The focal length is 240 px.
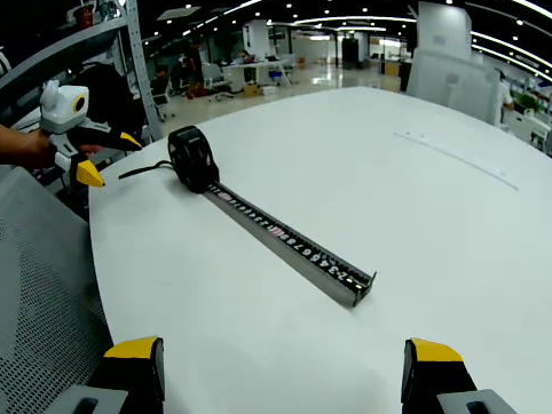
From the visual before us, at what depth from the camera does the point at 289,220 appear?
0.835 feet

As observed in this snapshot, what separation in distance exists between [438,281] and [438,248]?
0.039 meters

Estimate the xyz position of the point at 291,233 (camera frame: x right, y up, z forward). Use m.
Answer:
(0.014, -0.025, 0.223)

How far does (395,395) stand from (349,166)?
11.24 inches

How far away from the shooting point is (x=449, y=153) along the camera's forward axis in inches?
13.22

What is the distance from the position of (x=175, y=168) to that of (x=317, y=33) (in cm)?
670.2

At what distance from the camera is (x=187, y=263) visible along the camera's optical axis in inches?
8.30

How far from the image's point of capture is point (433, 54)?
2.520 feet

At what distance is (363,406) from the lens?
103 millimetres

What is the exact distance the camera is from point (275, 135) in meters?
0.482

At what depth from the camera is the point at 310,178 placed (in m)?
0.316

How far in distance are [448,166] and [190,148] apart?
38.1 centimetres

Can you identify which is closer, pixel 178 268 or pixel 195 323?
pixel 195 323

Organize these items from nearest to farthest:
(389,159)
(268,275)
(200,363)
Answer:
(200,363) < (268,275) < (389,159)

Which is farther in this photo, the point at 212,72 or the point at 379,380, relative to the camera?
the point at 212,72

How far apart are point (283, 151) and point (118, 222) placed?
290 millimetres

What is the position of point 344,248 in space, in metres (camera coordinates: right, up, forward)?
(0.060, -0.037, 0.207)

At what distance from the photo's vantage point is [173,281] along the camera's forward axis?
19.6 cm

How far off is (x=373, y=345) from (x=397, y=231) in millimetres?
119

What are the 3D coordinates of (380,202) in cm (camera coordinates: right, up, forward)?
(11.5, 0.5, 25.1)

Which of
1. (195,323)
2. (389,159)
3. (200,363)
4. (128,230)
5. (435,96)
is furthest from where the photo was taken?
(435,96)

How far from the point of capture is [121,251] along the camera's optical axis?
246 millimetres
